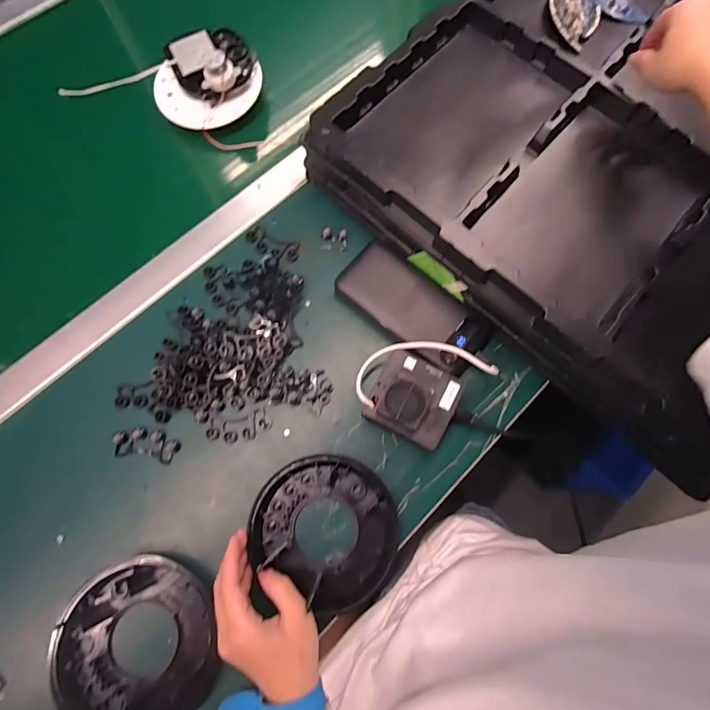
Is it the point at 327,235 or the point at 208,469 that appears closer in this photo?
the point at 208,469

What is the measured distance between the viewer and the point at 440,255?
15.30 inches

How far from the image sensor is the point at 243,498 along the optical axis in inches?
15.49

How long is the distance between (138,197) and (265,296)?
0.633m

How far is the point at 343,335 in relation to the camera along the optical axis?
1.413ft

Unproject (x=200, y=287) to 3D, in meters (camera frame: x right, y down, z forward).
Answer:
(-0.164, -0.072, 0.444)

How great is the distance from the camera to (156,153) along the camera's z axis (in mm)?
866

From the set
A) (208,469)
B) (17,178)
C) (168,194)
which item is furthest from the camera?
(168,194)

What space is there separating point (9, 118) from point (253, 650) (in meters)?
0.840

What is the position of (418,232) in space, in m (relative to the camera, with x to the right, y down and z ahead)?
(0.062, -0.118, 0.392)

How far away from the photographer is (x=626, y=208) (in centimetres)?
40.7

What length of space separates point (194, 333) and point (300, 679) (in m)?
0.308

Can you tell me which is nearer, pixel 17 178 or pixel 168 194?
pixel 17 178

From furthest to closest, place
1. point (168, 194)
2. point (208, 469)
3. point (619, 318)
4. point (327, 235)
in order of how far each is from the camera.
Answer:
point (168, 194) > point (327, 235) > point (208, 469) > point (619, 318)

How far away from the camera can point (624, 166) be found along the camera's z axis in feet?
1.365

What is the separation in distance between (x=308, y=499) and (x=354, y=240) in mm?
274

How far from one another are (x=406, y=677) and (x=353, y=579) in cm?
13.0

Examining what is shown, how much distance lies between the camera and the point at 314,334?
430 millimetres

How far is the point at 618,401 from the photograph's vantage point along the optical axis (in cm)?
35.6

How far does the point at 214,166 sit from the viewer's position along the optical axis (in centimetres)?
97.1

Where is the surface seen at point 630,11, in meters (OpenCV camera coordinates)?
(0.318, -0.395, 0.457)

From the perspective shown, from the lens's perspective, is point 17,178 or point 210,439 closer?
point 210,439

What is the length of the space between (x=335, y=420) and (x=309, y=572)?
0.446 ft
